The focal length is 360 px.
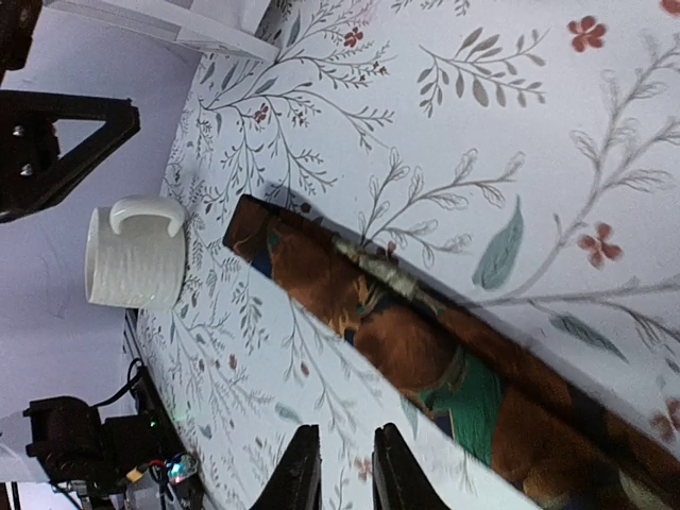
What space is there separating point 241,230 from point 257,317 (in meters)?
0.057

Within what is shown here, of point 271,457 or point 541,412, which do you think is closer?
point 541,412

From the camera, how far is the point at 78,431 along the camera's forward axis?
10.02 inches

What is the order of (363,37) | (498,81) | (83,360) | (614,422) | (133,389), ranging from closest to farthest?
(614,422)
(498,81)
(363,37)
(133,389)
(83,360)

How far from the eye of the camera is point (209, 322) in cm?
27.1

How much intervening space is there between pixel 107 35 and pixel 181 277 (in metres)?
0.311

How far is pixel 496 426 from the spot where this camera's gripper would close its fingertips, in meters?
0.051

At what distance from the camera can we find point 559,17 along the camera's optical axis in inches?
4.05

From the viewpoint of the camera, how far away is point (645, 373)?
80 millimetres

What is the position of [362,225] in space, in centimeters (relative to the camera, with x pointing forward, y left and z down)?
(16.7, -1.0, -1.2)

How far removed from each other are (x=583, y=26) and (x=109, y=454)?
46.1 centimetres

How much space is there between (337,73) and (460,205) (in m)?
0.111

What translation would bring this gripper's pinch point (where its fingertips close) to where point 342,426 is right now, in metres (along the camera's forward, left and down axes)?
(0.072, 0.001, 0.034)

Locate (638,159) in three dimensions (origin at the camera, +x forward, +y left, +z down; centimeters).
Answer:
(8.6, -9.5, -2.9)

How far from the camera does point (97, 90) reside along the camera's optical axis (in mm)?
337

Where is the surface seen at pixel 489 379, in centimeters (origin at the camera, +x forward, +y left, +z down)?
(11.0, -4.9, 4.3)

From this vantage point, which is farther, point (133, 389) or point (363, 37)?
point (133, 389)

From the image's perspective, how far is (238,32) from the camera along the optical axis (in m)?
0.206

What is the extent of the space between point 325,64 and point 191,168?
0.189 metres

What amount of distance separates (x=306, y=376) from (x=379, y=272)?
75 mm

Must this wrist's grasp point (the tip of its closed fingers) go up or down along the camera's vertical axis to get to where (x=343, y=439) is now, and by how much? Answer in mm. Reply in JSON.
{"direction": "down", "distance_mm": 41}

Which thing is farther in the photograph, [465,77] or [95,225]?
[95,225]

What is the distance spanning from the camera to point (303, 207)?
19.9 centimetres

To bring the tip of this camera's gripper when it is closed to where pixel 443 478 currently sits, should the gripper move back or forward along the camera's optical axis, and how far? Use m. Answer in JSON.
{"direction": "forward", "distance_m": 0.032}

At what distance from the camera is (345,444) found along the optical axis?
16.4cm

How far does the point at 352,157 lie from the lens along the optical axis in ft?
0.577

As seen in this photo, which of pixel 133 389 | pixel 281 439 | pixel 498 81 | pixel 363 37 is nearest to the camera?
pixel 498 81
